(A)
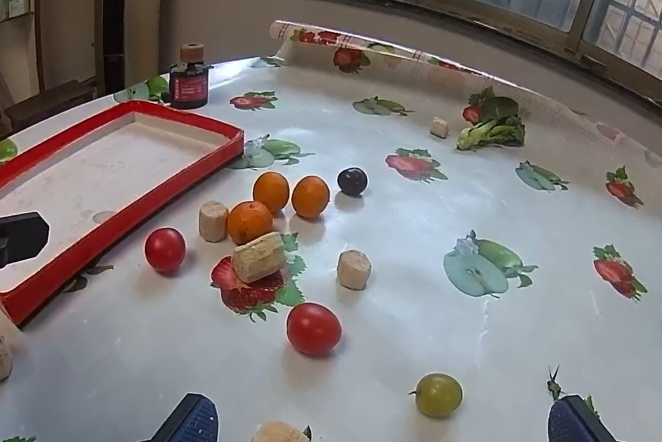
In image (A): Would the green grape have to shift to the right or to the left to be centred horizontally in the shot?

left

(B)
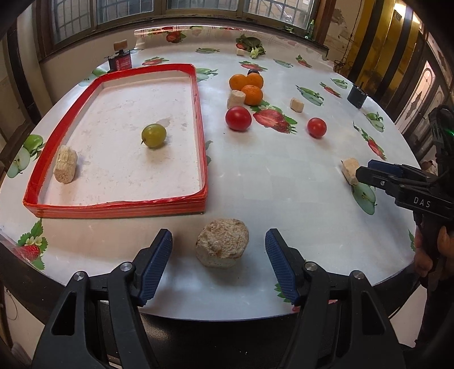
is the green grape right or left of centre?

left

